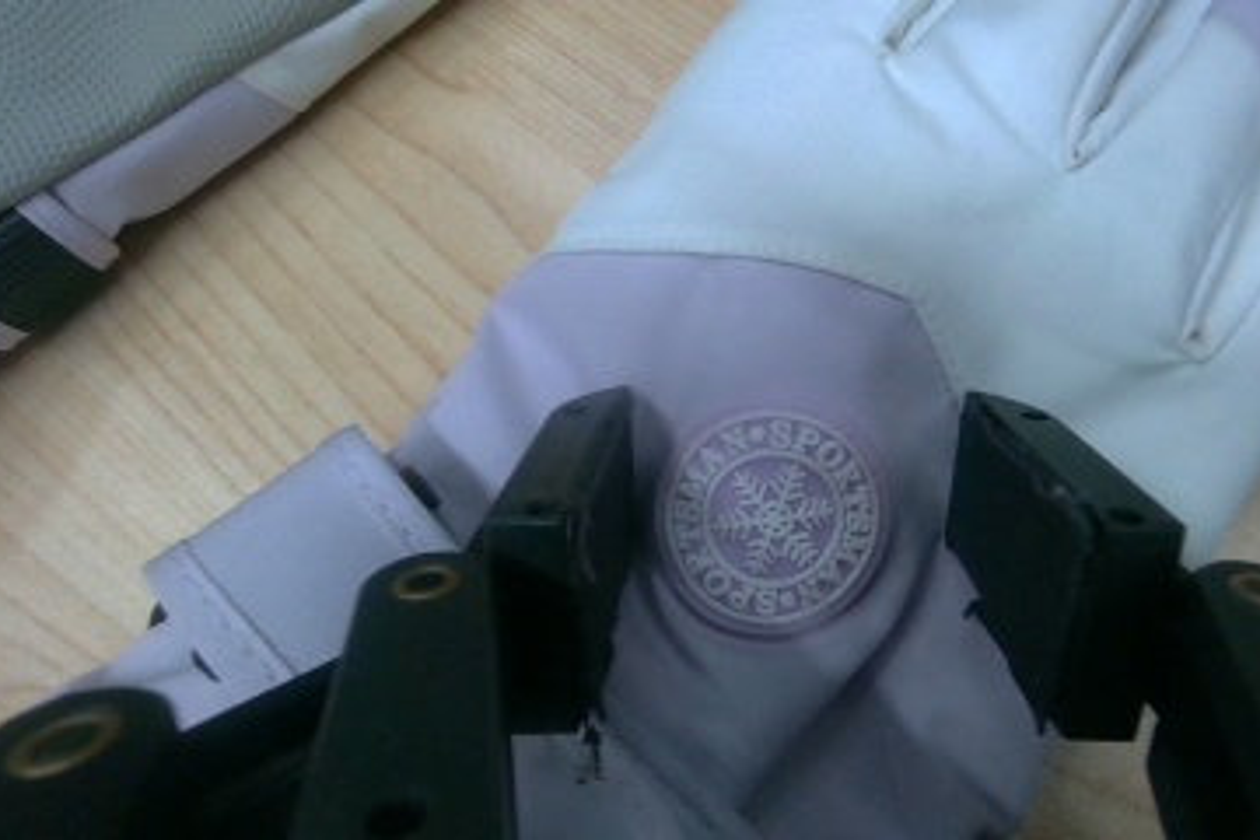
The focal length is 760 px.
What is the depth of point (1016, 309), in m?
0.111
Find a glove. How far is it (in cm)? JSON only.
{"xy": [939, 201], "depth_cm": 11.6}
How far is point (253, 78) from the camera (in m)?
0.140
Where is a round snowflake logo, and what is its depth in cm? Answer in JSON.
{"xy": [768, 498], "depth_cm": 9.8}
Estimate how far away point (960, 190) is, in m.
0.116
